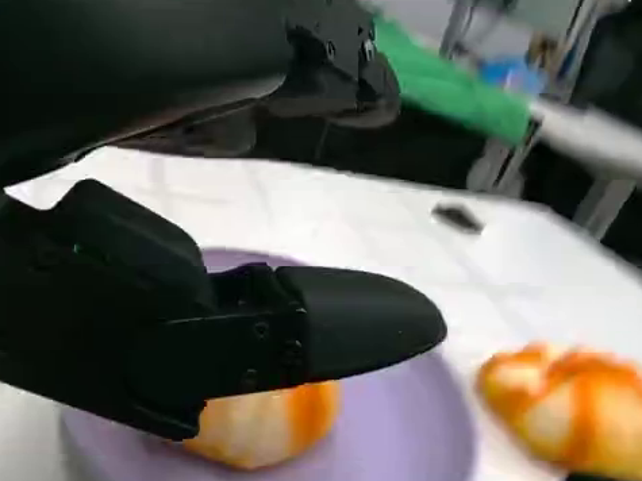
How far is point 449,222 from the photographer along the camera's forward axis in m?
0.593

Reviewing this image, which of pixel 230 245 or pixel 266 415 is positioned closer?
pixel 266 415

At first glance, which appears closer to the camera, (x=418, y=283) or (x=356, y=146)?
(x=418, y=283)

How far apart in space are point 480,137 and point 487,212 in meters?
0.297

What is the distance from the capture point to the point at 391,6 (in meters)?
2.131

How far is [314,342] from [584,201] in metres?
1.440

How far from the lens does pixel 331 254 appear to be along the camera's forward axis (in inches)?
17.27

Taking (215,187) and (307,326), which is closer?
(307,326)

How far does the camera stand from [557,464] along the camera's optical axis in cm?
29.4

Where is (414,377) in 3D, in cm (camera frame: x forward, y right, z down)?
(31.0, 5.3, 7.9)

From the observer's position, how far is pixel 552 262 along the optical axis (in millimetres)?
583

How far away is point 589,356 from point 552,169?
128.7 centimetres

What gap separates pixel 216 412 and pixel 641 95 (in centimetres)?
227.7

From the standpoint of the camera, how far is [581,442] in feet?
0.938

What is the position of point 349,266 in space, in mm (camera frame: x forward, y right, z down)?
(429, 22, 21)

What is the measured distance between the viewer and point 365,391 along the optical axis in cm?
29.9

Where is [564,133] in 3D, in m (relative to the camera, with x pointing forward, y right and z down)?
(1.036, 0.468, -0.208)

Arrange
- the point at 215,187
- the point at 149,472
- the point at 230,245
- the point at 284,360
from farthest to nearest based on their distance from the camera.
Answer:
the point at 215,187 → the point at 230,245 → the point at 149,472 → the point at 284,360

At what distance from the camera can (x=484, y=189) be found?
0.957m

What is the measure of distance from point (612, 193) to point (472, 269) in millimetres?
1026

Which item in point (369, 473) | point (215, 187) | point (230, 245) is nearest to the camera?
point (369, 473)

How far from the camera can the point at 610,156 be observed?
3.566 feet

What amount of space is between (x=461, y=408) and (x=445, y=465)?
0.119ft
